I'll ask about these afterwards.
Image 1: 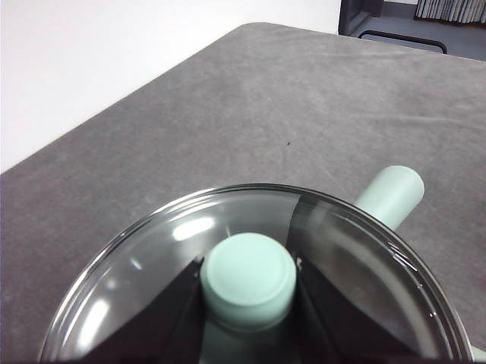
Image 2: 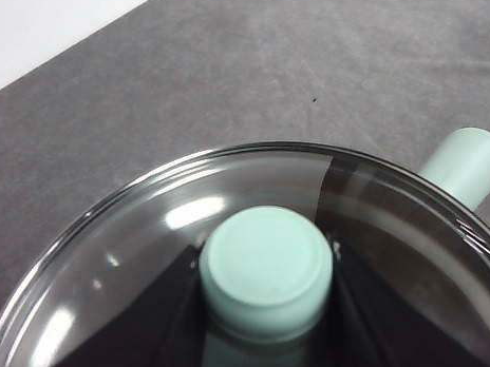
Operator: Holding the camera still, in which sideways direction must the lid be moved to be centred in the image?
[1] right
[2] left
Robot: 2
